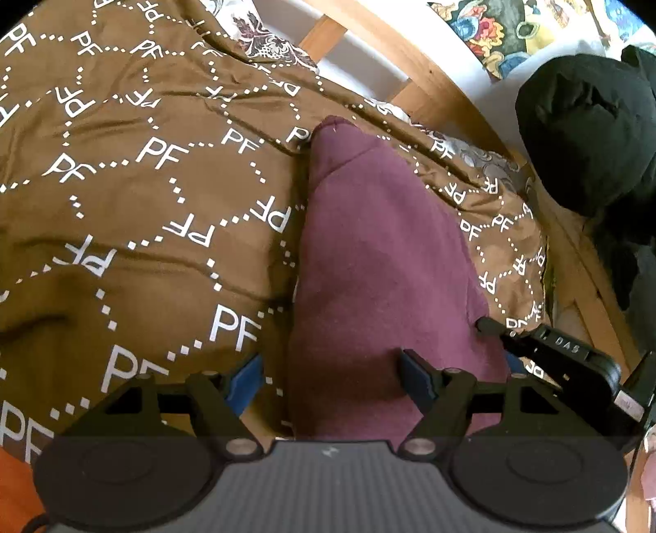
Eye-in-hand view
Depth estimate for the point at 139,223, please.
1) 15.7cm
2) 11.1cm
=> 1
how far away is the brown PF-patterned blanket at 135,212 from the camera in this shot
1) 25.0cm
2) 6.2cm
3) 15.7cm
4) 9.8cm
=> 3
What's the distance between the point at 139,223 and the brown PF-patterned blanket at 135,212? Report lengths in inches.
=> 0.3in
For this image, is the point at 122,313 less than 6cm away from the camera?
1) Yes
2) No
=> 2
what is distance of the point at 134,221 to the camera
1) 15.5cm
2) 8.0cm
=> 1
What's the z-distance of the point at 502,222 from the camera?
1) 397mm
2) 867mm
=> 1
